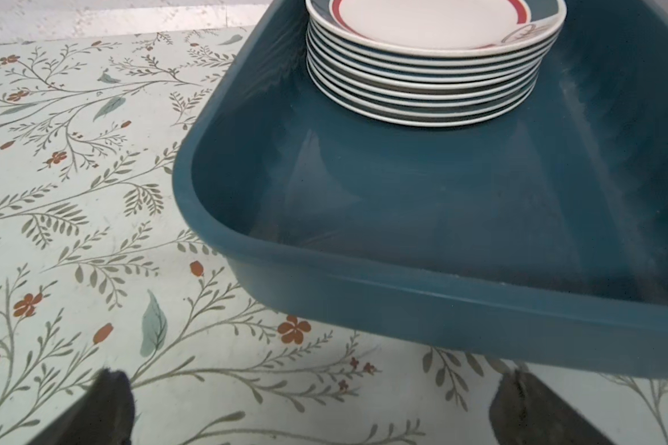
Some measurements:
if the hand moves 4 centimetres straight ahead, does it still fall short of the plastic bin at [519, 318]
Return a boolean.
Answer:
False
